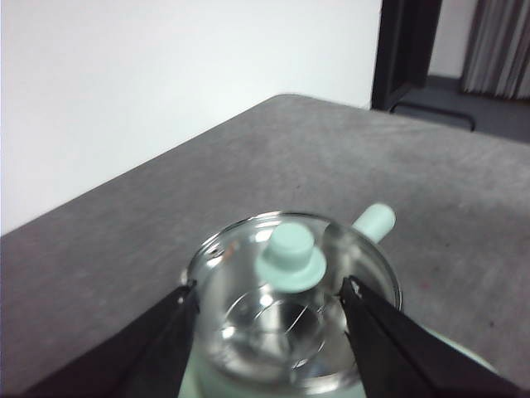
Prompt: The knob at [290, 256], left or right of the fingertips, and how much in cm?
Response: 1.2 centimetres right

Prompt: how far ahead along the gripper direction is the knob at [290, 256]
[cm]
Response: About 11.8 centimetres

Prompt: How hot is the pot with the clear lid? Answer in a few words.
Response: Can't tell from the photo.

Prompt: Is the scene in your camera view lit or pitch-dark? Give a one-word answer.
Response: Lit

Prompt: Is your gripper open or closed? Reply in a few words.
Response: It is open.

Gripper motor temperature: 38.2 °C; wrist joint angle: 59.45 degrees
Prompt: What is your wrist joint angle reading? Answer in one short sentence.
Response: My wrist joint angle is 59.45 degrees.

